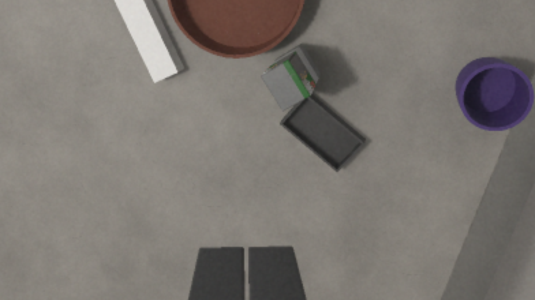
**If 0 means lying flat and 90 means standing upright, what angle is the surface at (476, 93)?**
approx. 0 degrees

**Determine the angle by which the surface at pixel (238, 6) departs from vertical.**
approx. 90 degrees

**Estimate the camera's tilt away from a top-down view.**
approx. 21 degrees

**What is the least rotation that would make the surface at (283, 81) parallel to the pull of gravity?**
approx. 90 degrees

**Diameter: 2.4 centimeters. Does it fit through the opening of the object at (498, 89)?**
yep

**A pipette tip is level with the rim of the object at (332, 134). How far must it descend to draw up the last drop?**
approx. 1.3 centimeters

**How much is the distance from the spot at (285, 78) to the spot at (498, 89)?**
approx. 18.2 centimeters

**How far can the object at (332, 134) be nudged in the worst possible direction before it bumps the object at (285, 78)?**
approx. 0.7 centimeters

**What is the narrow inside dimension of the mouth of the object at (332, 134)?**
approx. 3.2 centimeters

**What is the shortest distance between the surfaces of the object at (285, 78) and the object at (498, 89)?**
approx. 10.8 centimeters

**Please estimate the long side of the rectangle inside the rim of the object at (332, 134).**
approx. 6.2 centimeters

